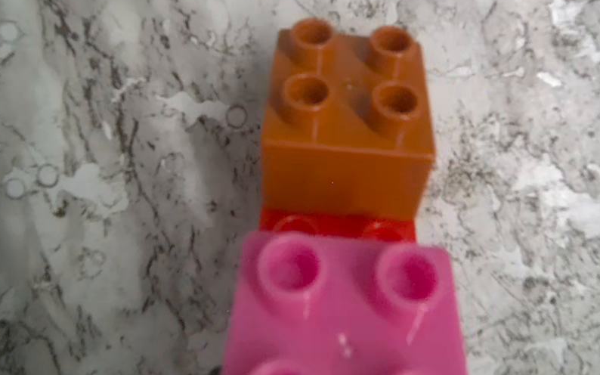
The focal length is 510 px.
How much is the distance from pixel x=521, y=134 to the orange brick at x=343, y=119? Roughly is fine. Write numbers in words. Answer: six centimetres
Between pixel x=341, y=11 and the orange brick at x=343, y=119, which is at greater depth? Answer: pixel x=341, y=11
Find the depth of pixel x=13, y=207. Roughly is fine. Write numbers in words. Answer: twelve centimetres
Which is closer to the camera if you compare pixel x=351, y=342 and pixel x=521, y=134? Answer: pixel x=351, y=342
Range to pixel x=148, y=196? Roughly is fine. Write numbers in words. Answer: twelve centimetres
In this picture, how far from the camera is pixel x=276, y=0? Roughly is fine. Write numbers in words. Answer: eleven centimetres
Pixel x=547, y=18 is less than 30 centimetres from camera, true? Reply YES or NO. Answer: YES
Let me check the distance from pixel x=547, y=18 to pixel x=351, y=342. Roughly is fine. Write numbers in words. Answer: nine centimetres
